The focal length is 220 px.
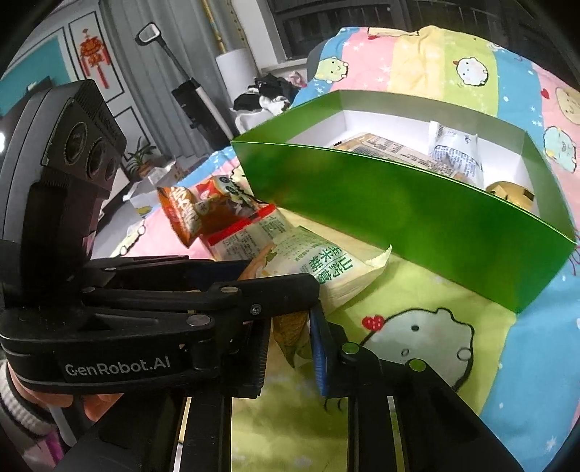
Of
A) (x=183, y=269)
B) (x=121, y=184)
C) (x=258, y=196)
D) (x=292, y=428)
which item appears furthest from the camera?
(x=121, y=184)

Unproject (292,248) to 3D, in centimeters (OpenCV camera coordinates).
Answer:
(0.3, 0.0, 12.9)

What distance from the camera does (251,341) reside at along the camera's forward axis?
0.082m

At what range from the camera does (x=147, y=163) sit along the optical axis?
1.730m

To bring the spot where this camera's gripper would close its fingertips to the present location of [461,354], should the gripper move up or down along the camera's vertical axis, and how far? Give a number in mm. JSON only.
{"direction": "down", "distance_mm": 26}

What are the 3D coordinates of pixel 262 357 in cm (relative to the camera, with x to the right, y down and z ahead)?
(-0.9, 4.0, 7.5)

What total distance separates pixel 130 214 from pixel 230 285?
1.834 meters

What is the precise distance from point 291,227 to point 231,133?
4.173ft

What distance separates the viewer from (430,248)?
0.398ft

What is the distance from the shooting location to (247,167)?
0.202 meters

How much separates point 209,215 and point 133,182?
205.8 cm

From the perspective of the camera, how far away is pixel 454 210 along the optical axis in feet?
0.299

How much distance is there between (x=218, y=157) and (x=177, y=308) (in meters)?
0.319

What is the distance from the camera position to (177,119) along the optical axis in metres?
1.460

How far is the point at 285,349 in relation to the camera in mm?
111

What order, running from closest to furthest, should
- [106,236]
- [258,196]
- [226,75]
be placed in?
[258,196] < [226,75] < [106,236]

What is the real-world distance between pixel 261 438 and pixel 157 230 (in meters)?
0.237

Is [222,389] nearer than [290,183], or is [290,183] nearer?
[222,389]

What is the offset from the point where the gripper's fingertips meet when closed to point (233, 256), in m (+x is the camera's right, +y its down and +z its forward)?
(-0.045, -0.030, 0.048)

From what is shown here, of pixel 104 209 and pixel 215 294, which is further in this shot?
pixel 104 209

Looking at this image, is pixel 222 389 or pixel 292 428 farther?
pixel 292 428

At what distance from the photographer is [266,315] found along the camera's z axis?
89mm

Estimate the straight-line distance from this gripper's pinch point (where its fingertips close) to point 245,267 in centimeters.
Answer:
3.7

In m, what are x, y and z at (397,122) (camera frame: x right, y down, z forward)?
(0.148, -0.170, 0.242)

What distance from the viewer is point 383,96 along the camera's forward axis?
22.6cm

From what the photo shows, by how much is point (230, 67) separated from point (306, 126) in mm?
879

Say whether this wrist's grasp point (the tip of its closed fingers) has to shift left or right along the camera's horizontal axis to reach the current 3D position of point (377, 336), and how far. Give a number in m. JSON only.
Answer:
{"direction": "right", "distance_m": 0.053}
